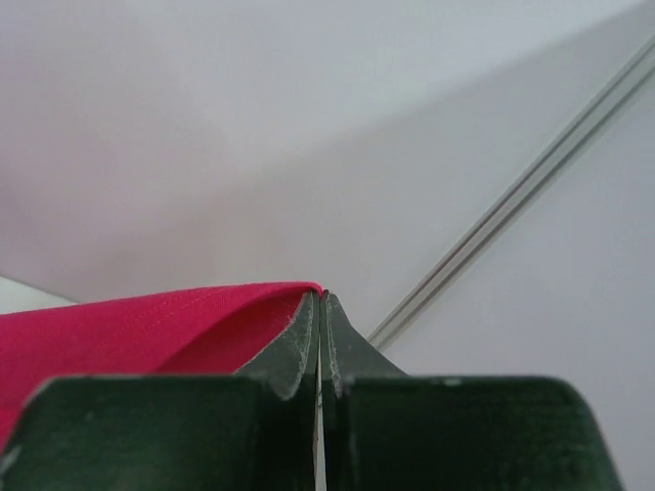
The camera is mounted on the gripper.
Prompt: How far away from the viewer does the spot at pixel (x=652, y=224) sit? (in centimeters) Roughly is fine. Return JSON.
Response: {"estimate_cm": 43}

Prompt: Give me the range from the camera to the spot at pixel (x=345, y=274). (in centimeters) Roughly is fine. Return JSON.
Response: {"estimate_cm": 68}

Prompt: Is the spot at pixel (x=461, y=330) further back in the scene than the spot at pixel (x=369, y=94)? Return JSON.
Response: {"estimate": true}

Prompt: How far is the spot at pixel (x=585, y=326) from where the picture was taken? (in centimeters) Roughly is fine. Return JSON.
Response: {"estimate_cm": 47}

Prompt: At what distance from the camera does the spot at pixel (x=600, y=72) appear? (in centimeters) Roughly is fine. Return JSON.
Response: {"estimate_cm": 48}

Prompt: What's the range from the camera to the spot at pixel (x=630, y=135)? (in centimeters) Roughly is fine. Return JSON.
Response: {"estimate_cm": 47}

